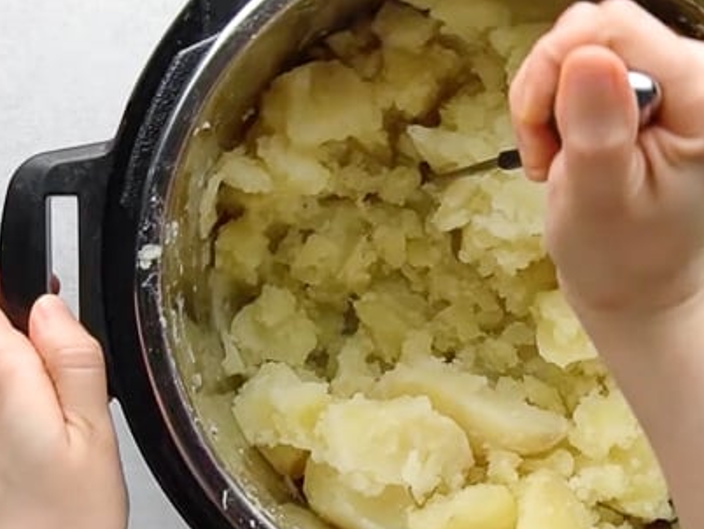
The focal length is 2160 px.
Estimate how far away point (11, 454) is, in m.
0.722
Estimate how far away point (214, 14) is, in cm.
71.3
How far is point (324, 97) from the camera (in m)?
0.770
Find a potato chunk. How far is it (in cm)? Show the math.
Location: (477, 407)
Opposite edges: (391, 370), (557, 442)
Size in pixels = √((557 - 391)² + (442 - 370)²) = 181 px
Real size ≈ 6.5 cm
Depth = focal length × real size / size in pixels = 2160 × 6.5 / 181 = 77.6 cm
